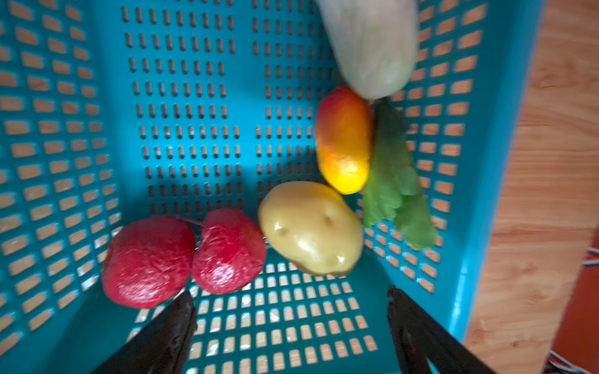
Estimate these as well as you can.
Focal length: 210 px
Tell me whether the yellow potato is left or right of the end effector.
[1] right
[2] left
1
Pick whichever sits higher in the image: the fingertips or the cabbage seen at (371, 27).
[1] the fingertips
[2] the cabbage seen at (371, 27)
2
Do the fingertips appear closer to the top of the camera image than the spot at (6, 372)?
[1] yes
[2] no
1
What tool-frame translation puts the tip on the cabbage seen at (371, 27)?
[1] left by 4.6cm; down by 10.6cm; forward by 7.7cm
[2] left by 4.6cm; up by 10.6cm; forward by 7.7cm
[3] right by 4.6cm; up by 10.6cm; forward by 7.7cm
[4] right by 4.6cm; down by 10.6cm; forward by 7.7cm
3
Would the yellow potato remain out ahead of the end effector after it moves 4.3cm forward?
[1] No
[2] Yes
2
